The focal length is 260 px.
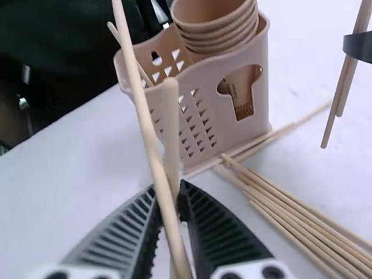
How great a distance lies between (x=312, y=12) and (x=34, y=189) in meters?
0.57

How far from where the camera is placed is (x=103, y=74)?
0.77 meters

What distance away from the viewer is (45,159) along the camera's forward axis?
47.9 cm

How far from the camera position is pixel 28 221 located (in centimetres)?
40.8

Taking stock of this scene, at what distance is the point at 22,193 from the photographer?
0.45 meters

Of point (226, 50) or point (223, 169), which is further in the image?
point (223, 169)

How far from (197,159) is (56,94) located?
63.1 cm

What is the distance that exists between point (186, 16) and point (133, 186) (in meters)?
0.24

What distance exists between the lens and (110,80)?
0.77 meters

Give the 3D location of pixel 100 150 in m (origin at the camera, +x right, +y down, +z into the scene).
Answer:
(-0.146, 0.017, 0.447)

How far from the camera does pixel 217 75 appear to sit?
0.25 metres

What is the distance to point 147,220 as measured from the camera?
10.1 centimetres

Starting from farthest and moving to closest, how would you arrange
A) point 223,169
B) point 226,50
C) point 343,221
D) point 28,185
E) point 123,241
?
point 28,185 > point 223,169 > point 343,221 > point 226,50 > point 123,241

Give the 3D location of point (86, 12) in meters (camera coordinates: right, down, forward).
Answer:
(-0.237, -0.305, 0.627)

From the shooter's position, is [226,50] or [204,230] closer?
[204,230]

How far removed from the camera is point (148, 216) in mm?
103

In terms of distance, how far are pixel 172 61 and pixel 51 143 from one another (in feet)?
1.06

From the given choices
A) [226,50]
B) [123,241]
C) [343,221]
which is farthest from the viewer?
[343,221]

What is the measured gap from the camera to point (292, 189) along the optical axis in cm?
31.0

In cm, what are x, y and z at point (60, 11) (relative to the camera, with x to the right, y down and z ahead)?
(-28.6, -29.3, 59.9)

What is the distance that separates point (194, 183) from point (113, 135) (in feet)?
0.61

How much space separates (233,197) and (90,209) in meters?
0.21

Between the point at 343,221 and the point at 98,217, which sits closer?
the point at 343,221
